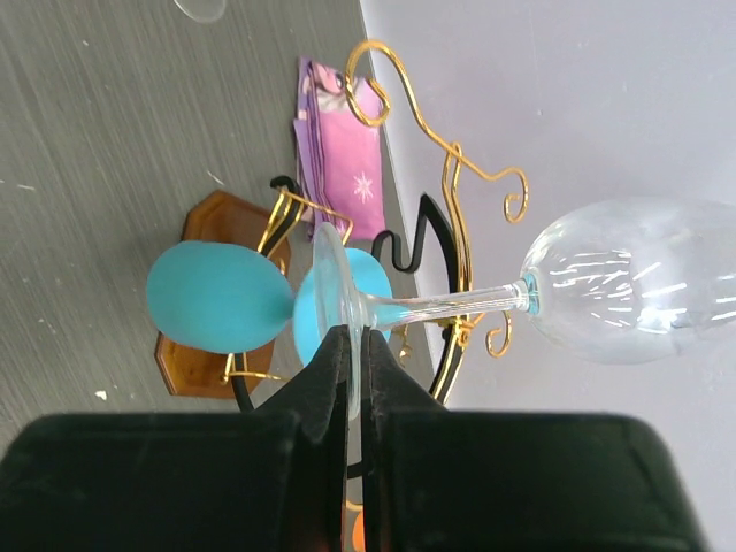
How much more distant from the viewpoint is the surface at column 519, row 347 than the surface at column 188, row 209?
28.2 centimetres
Say the depth of the surface at column 498, row 105.
62.8 centimetres
If I'm looking through this camera, how far away is the surface at column 596, row 97?
55.6 centimetres
